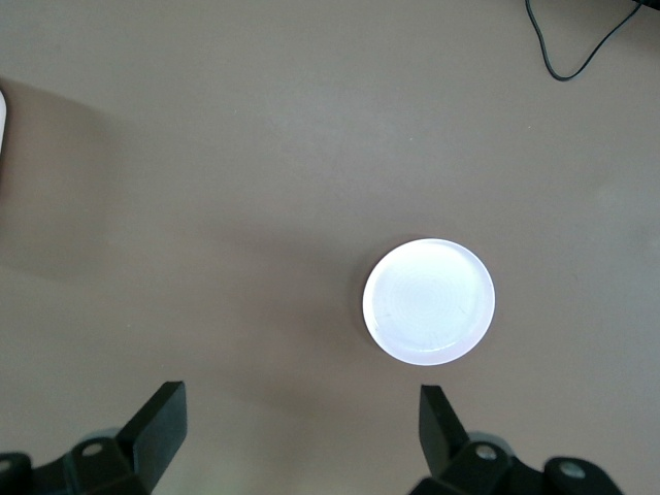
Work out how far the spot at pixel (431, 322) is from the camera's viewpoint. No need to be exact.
Around 0.57 metres.

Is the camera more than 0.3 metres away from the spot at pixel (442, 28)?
Yes

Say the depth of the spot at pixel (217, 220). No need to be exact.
Roughly 0.56 metres.

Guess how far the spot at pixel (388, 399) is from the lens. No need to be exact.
Around 0.60 metres.

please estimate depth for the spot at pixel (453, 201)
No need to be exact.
Somewhere near 0.55 metres.

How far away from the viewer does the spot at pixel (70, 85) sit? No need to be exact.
0.54 metres or so.

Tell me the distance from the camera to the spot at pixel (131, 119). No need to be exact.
Looks like 0.54 metres.

